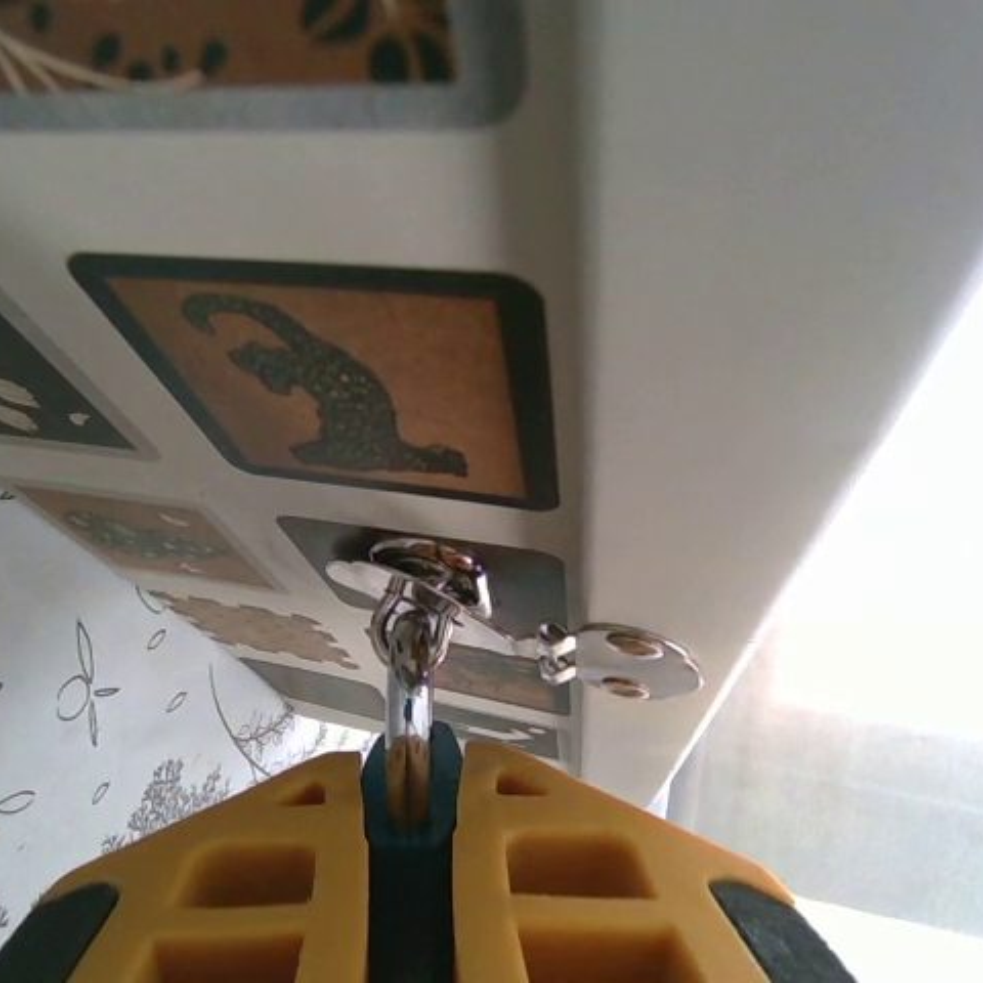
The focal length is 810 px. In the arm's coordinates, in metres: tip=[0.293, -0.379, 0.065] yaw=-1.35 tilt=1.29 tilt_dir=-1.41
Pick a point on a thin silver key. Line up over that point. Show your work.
Thin silver key: at (410, 707)
Spot straight below the gripper: (37, 709)
Gap right in the image: about -0.005 m (measured in the arm's xy plane; from this camera angle, the point appears right of the landing spot)
Gap up in the image: about 0.016 m
Image right, in the arm's axes = (cos(yaw), sin(yaw)) = (cos(-1.35), sin(-1.35)) = (0.219, -0.976)
Image up, in the arm's axes = (-sin(yaw), cos(yaw)) = (0.976, 0.219)
Move = gap right * image right + gap up * image up = -0.005 * (0.219, -0.976) + 0.016 * (0.976, 0.219) = (0.015, 0.008) m
New position = tip + move = (0.293, -0.379) + (0.015, 0.008) = (0.308, -0.371) m
Length of the move = sqrt(0.015^2 + 0.008^2) = 0.017 m
Lined up before moving (within 0.02 m)? 0.017 < 0.02, so yes
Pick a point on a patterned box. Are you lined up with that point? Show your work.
Patterned box: at (322, 390)
Spot straight below the gripper: (37, 709)
Gap right in the image: about -0.011 m (measured in the arm's xy plane; from this camera angle, the point appears right of the landing spot)
Gap up in the image: about 0.053 m
Image right, in the arm's axes = (cos(yaw), sin(yaw)) = (cos(-1.35), sin(-1.35)) = (0.219, -0.976)
Image up, in the arm's axes = (-sin(yaw), cos(yaw)) = (0.976, 0.219)
Move = gap right * image right + gap up * image up = -0.011 * (0.219, -0.976) + 0.053 * (0.976, 0.219) = (0.049, 0.022) m
New position = tip + move = (0.293, -0.379) + (0.049, 0.022) = (0.342, -0.357) m
Length of the move = sqrt(0.049^2 + 0.022^2) = 0.054 m
Lined up (within 0.02 m)? 0.054 >= 0.02, so no
